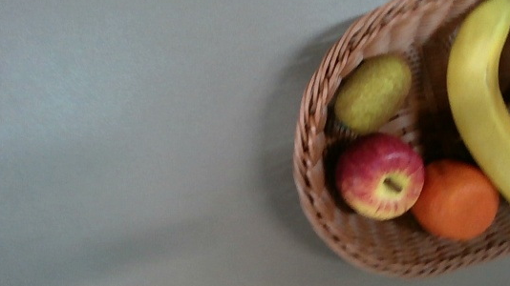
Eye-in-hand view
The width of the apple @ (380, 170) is 7 centimeters.
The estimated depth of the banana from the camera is 29 centimeters.
